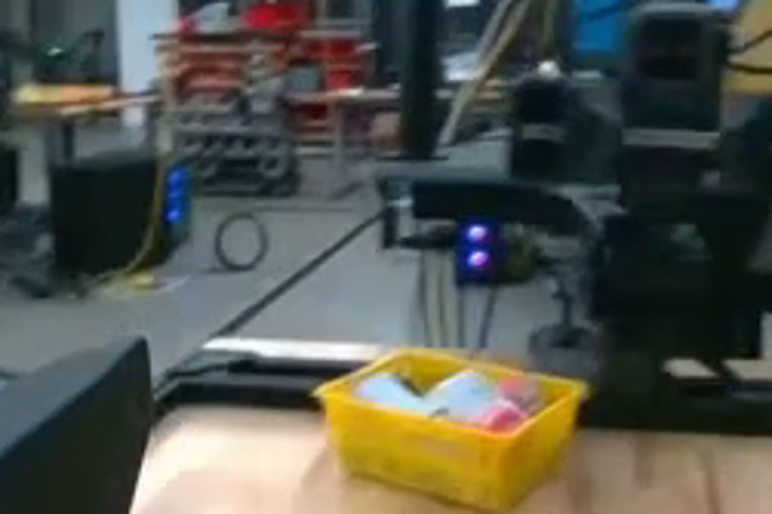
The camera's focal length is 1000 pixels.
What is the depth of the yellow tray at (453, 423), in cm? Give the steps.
Physical span ≈ 16.3 cm
Edge pixels: (319, 400), (563, 453)
Span in the image = √((563 − 319)² + (453 − 400)²) = 250 px
Distance = focal length × physical span / span in the image = 1000 × 16.3 / 250 = 65.2 cm
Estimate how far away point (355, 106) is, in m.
5.47
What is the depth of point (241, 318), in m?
4.04
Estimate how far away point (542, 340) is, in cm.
88.5
